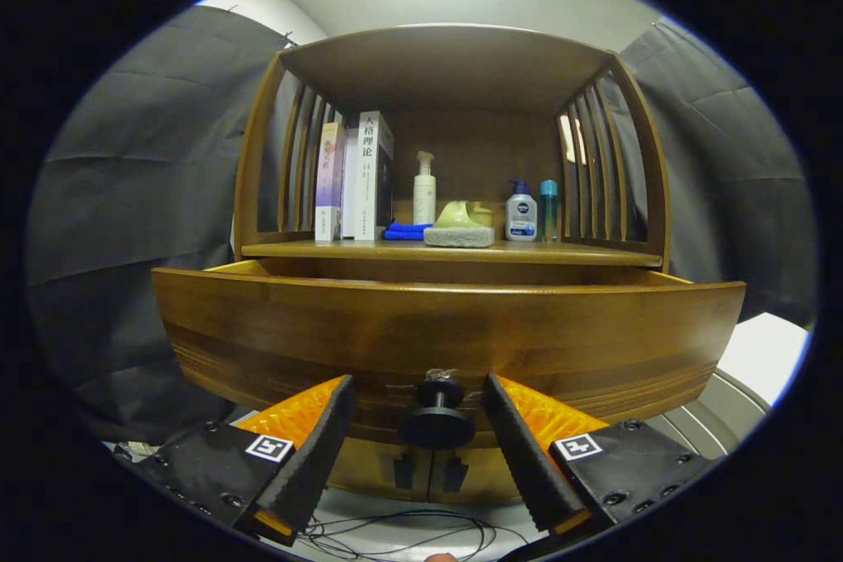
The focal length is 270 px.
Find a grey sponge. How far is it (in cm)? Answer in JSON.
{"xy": [448, 236], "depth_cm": 28.0}
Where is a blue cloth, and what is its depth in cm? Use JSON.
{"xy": [397, 227], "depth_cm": 44.8}
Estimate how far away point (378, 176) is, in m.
0.435
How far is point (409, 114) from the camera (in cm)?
57.0
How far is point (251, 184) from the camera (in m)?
0.295
